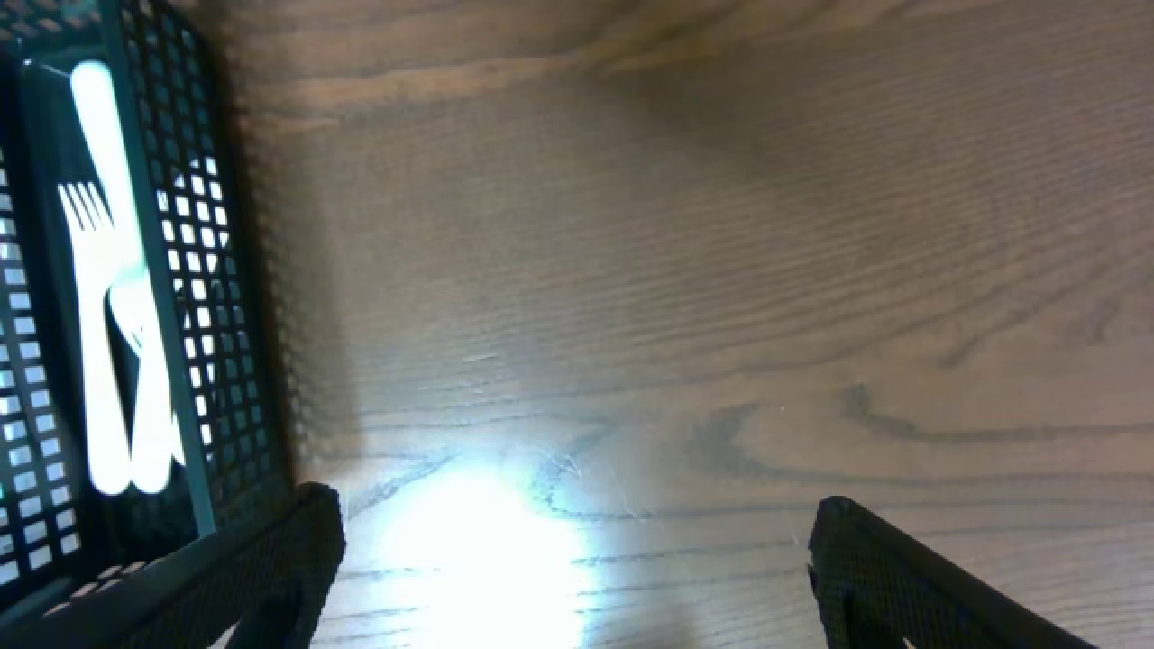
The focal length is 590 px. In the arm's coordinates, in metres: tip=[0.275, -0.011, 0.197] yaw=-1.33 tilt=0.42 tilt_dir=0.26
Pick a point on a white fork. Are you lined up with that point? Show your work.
White fork: at (91, 224)
Going straight down, the gripper lands at: (577, 384)
Gap right in the image ≈ -0.245 m
Gap up in the image ≈ 0.080 m
Image right, in the arm's axes = (cos(yaw), sin(yaw)) = (cos(-1.33), sin(-1.33)) = (0.238, -0.971)
Image up, in the arm's axes = (-sin(yaw), cos(yaw)) = (0.971, 0.238)
Move = gap right × image right + gap up × image up = -0.245 × (0.238, -0.971) + 0.080 × (0.971, 0.238) = (0.019, 0.257) m
New position = tip + move = (0.275, -0.011) + (0.019, 0.257) = (0.294, 0.246) m
Distance to move = √(0.019² + 0.257²) = 0.258 m
Lined up (within 0.02 m)? 0.258 ≥ 0.02, so no
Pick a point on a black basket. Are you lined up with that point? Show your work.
Black basket: at (82, 538)
Going straight down, the gripper lands at: (577, 384)
Gap right in the image ≈ -0.251 m
Gap up in the image ≈ -0.078 m
Image right, in the arm's axes = (cos(yaw), sin(yaw)) = (cos(-1.33), sin(-1.33)) = (0.238, -0.971)
Image up, in the arm's axes = (-sin(yaw), cos(yaw)) = (0.971, 0.238)
Move = gap right × image right + gap up × image up = -0.251 × (0.238, -0.971) + (-0.078) × (0.971, 0.238) = (-0.135, 0.225) m
New position = tip + move = (0.275, -0.011) + (-0.135, 0.225) = (0.140, 0.214) m
Distance to move = √((-0.135)² + 0.225²) = 0.262 m
Lined up (within 0.02 m)? 0.262 ≥ 0.02, so no
